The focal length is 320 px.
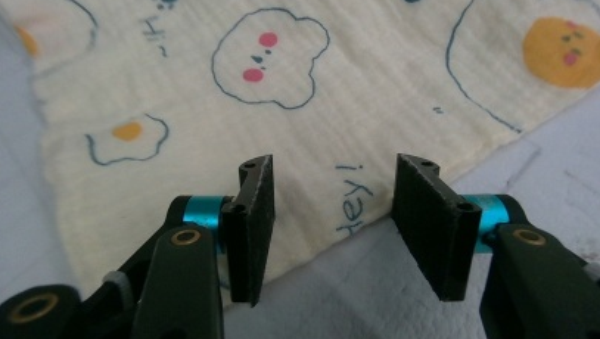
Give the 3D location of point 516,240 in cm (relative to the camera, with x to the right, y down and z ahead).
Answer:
(4.4, 1.4, 6.4)

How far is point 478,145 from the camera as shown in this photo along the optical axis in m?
0.117

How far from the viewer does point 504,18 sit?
144 millimetres

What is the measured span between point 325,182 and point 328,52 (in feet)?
0.209

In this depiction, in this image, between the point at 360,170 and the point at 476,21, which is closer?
the point at 360,170

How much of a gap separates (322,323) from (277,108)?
3.20 inches

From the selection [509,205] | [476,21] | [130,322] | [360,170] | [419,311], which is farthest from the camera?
[476,21]

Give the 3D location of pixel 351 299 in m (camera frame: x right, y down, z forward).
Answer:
(0.016, 0.040, 0.098)

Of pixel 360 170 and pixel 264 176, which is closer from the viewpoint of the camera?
pixel 264 176

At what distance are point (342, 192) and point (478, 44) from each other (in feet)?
0.303

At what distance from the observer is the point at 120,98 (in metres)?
0.141

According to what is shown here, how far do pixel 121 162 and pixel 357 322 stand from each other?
10.4 cm

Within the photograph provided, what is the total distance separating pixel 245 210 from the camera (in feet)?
0.228

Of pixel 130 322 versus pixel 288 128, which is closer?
pixel 130 322

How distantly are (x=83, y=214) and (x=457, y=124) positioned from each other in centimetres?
14.4

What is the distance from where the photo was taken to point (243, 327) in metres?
0.097

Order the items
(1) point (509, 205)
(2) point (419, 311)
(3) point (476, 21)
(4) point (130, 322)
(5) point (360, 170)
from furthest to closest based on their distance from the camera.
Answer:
(3) point (476, 21)
(5) point (360, 170)
(2) point (419, 311)
(1) point (509, 205)
(4) point (130, 322)

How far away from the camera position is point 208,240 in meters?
0.065

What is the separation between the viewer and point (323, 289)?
0.327 feet

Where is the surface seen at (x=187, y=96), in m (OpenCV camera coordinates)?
(-0.048, -0.031, 0.138)

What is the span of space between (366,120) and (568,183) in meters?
0.072

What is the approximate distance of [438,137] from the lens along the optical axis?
0.120m

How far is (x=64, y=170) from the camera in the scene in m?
0.127
